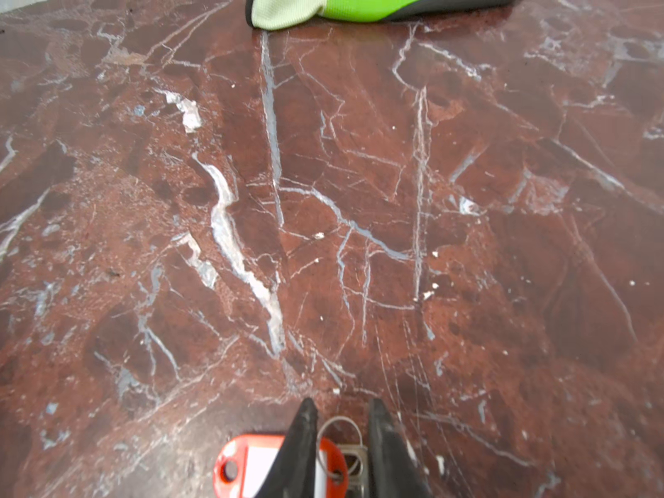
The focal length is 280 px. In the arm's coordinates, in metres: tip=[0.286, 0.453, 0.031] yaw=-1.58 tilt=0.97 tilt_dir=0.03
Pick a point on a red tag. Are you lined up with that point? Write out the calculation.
Red tag: pixel (252, 468)
Going straight down, the gripper lands at: (337, 411)
Offset right in the image ≈ -0.032 m
Offset up in the image ≈ -0.016 m
Image right, in the arm's axes = (cos(yaw), sin(yaw)) = (cos(-1.58), sin(-1.58)) = (-0.009, -1.000)
Image up, in the arm's axes = (-sin(yaw), cos(yaw)) = (1.000, -0.009)
Move = offset right × image right + offset up × image up = -0.032 × (-0.009, -1.000) + (-0.016) × (1.000, -0.009) = (-0.016, 0.032) m
New position = tip + move = (0.286, 0.453) + (-0.016, 0.032) = (0.270, 0.485) m
Length of the move = √((-0.016)² + 0.032²) = 0.036 m
Lined up (within 0.02 m)? 0.036 ≥ 0.02, so no
